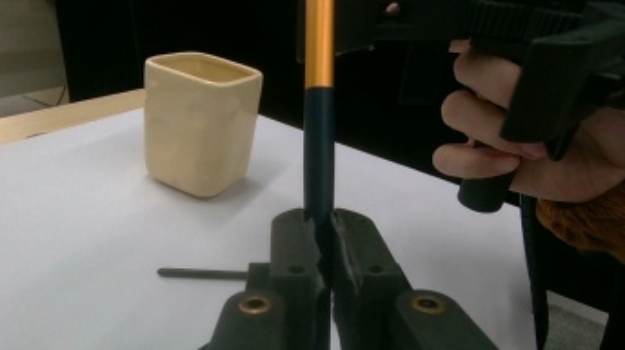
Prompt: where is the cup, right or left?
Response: left

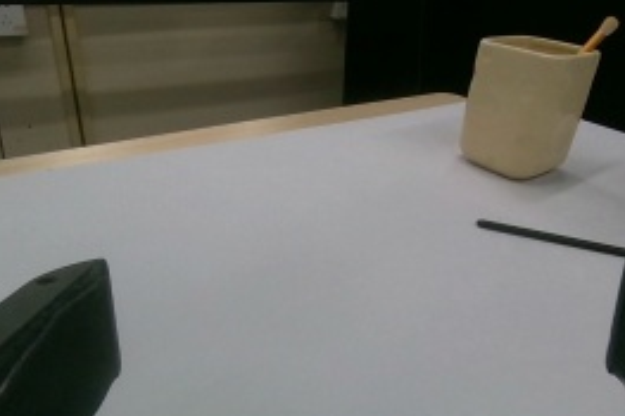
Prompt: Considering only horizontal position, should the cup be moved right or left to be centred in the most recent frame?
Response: left

